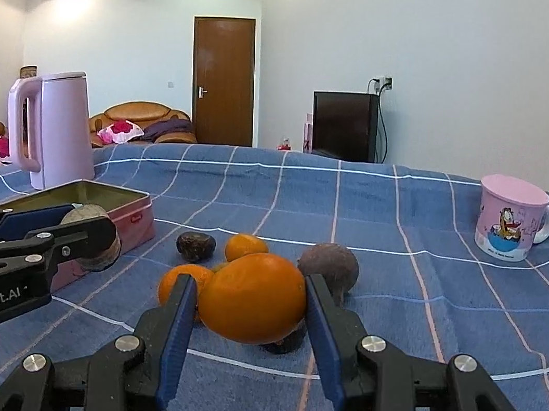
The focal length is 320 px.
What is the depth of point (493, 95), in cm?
90.3
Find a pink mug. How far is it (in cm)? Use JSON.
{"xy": [510, 217], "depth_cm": 27.5}
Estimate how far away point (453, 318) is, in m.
0.20
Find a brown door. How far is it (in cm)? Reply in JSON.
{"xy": [223, 81], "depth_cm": 429.7}
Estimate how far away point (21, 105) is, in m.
0.42
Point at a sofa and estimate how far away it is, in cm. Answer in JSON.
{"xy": [139, 118], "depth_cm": 377.9}
